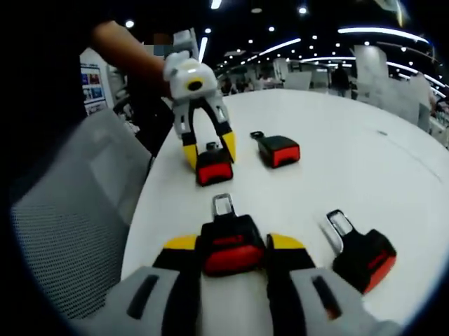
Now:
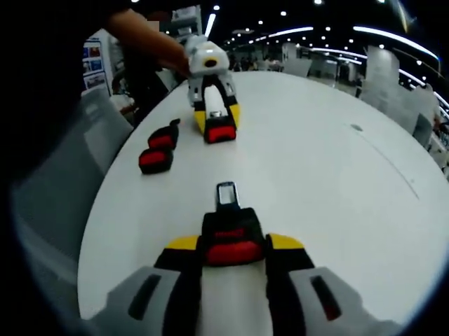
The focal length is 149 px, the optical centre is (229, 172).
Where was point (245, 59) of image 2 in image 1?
[240, 81]
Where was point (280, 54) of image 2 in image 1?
[272, 72]
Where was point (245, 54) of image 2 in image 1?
[239, 76]
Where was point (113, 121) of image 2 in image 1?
[129, 148]
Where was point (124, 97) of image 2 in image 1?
[127, 127]
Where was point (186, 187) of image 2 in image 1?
[278, 225]
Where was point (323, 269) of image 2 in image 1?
on the gripper
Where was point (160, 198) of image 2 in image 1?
hidden
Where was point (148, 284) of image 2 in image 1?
on the gripper
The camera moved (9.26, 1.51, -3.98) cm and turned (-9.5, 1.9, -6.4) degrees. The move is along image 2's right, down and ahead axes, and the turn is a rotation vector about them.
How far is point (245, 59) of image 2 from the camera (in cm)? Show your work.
Match in image 1: (240, 81)
Lens distortion: too large to triangulate
Depth by eye ≈ 415.5 cm
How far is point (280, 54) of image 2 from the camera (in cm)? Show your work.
Match in image 1: (272, 72)
Lens distortion: too large to triangulate
Depth by eye ≈ 399.5 cm
